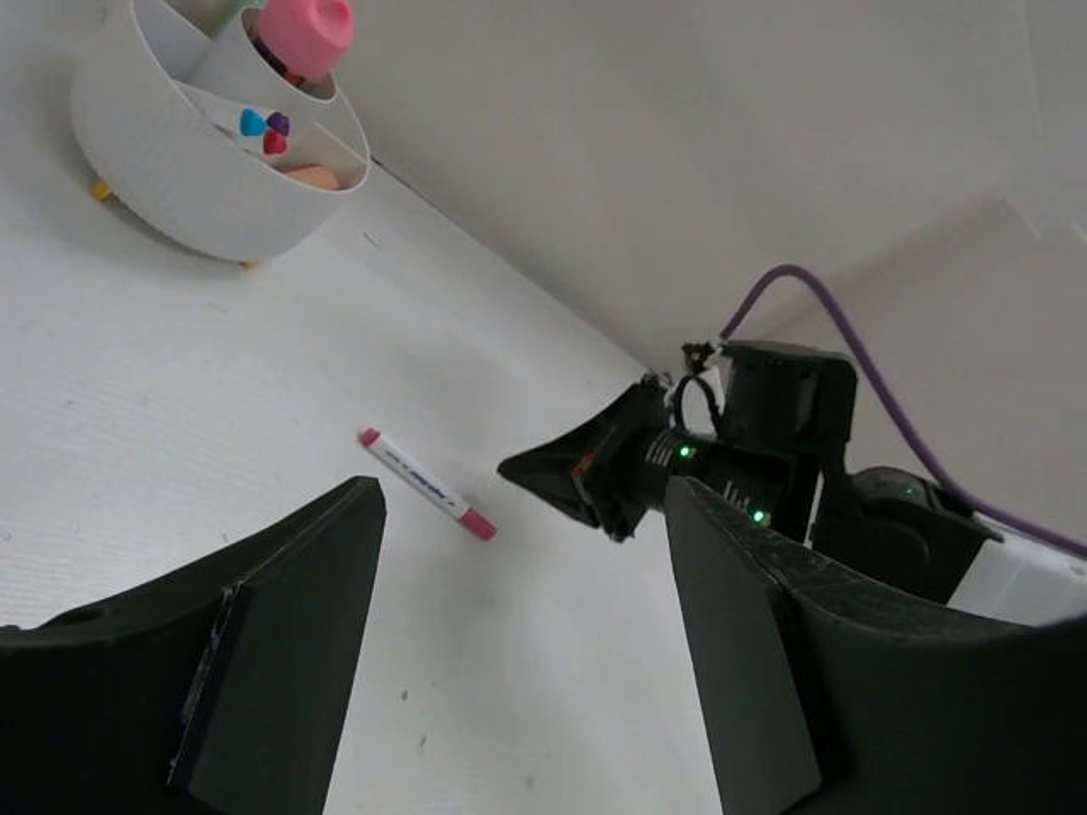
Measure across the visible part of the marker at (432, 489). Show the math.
True size: about 12.3 cm
Edge pixels: (362, 432), (491, 537)
Size in the image = sqrt((491 - 362)^2 + (537 - 432)^2) = 166 px
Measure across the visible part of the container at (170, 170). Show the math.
True size: about 11.0 cm
Edge pixels: (122, 201), (269, 66)
Size in the image = sqrt((269 - 122)^2 + (201 - 66)^2) = 200 px
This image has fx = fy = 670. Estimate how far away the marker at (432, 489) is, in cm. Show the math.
Distance = focal length * true size / size in the image = 670 * 12.3 / 166 = 49.6 cm
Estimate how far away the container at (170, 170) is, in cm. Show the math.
Distance = focal length * true size / size in the image = 670 * 11.0 / 200 = 36.9 cm
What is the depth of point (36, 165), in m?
0.346
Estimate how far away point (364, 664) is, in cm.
35.8
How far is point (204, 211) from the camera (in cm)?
36.9
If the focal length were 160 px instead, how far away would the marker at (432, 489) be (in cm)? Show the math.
Distance = focal length * true size / size in the image = 160 * 12.3 / 166 = 11.9 cm
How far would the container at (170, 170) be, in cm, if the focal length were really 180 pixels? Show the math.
Distance = focal length * true size / size in the image = 180 * 11.0 / 200 = 9.9 cm
